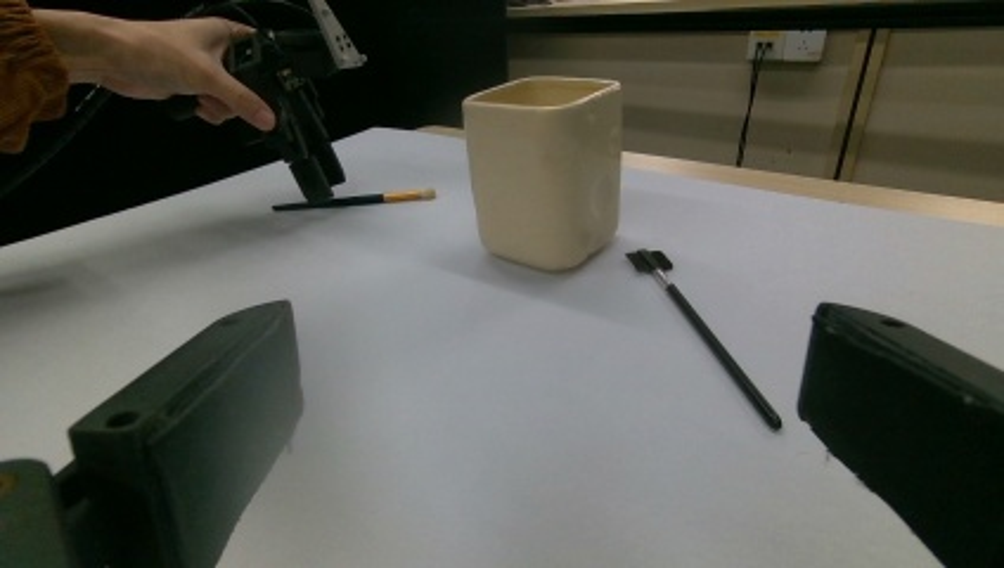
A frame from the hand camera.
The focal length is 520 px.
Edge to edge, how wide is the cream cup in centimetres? I'd put it at 9.8 centimeters.
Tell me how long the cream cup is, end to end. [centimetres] It's about 13.8 centimeters long.
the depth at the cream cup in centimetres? That's 30.4 centimeters.
